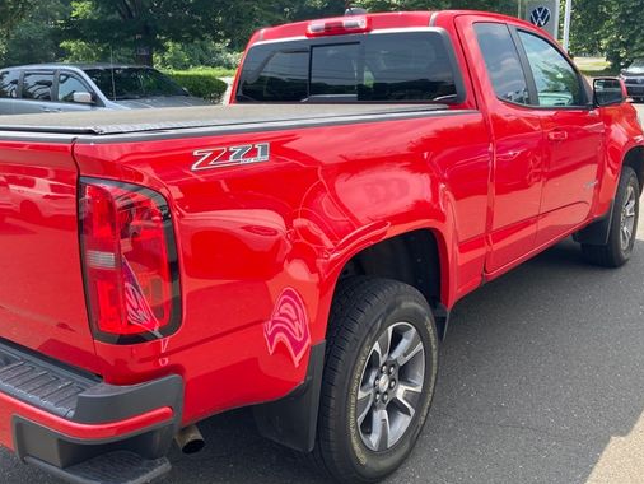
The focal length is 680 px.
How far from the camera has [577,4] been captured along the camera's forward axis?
110 feet

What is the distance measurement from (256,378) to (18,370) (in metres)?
0.76

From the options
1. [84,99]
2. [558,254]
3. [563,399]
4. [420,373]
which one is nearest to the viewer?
[420,373]

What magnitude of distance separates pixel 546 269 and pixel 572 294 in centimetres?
62

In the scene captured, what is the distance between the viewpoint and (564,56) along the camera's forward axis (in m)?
4.66

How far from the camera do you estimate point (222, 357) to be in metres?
2.11

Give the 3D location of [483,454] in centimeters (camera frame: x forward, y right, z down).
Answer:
(306, 72, 94)

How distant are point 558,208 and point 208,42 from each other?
50.7 ft

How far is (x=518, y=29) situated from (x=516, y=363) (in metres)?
2.00

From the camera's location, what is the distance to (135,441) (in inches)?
78.3

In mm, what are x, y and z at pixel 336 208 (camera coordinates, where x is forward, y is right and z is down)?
(2429, 52, -122)

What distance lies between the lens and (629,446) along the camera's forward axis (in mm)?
3118

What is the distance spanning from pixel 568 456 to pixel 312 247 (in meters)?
1.61

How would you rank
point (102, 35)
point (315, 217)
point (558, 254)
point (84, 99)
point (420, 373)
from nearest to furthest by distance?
point (315, 217)
point (420, 373)
point (558, 254)
point (84, 99)
point (102, 35)

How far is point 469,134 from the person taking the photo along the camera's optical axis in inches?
128

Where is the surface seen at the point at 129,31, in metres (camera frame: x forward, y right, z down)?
(15.63, -4.53, -4.95)

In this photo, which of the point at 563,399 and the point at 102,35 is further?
the point at 102,35

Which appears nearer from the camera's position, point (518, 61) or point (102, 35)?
point (518, 61)

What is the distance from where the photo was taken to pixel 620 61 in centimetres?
3266

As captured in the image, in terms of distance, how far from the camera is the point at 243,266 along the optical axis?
2.10 meters

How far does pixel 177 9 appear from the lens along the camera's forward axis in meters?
15.3

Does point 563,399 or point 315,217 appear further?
point 563,399

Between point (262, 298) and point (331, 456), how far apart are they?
0.79m
